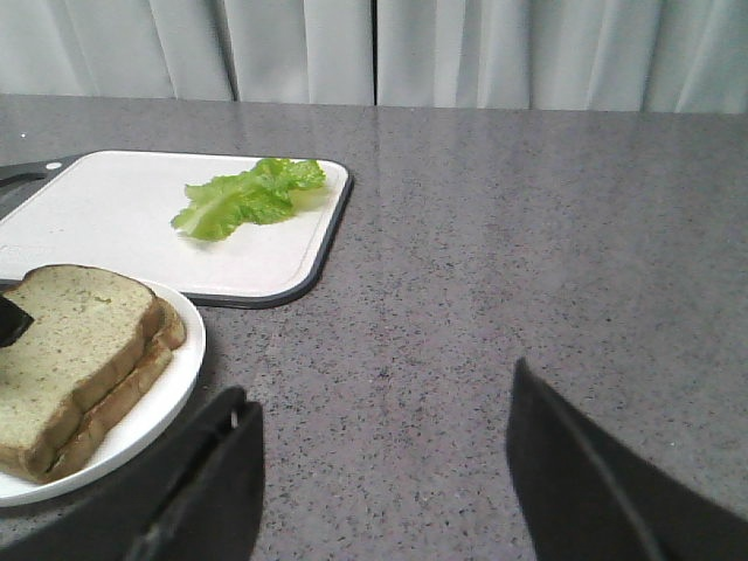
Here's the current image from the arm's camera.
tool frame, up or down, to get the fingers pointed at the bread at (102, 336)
down
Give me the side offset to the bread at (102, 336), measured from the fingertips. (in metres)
left by 0.159 metres
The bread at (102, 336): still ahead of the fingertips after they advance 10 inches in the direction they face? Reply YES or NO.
NO
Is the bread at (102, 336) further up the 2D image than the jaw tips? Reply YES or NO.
YES
